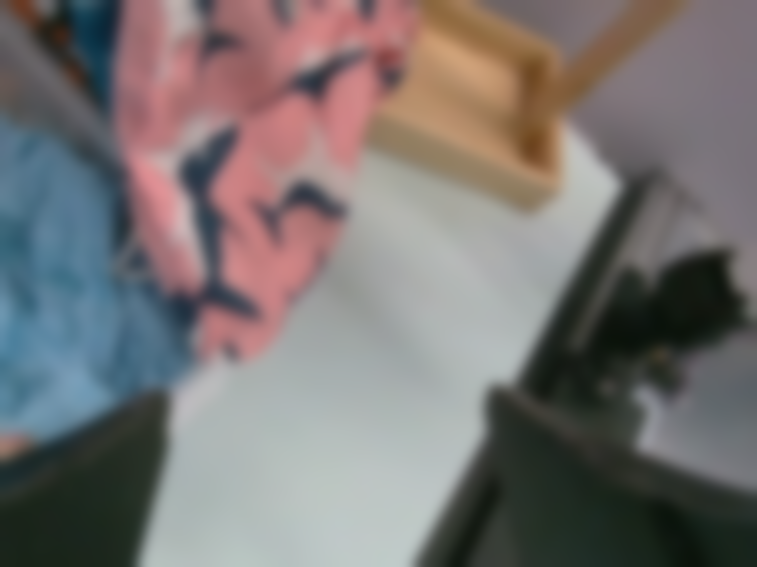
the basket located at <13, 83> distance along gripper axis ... 309 millimetres
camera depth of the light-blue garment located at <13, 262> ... 371 millimetres
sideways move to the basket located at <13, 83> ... left by 232 millimetres
